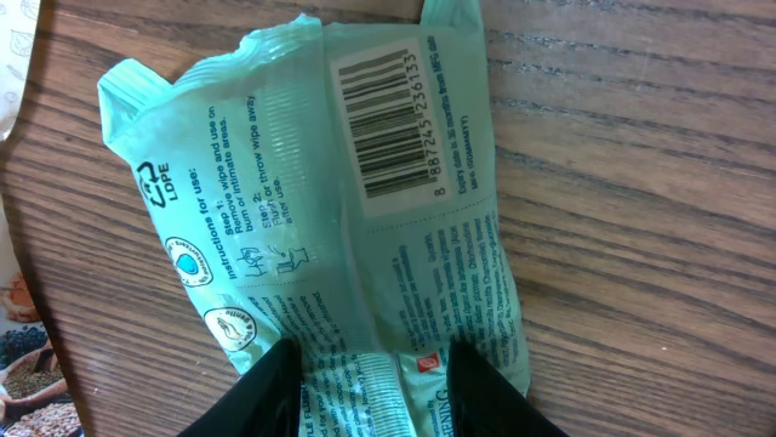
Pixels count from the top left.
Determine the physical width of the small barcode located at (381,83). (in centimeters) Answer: 1.8 cm
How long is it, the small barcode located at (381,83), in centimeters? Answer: 3.2 cm
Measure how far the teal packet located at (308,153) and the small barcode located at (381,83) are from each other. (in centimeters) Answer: 2.0 cm
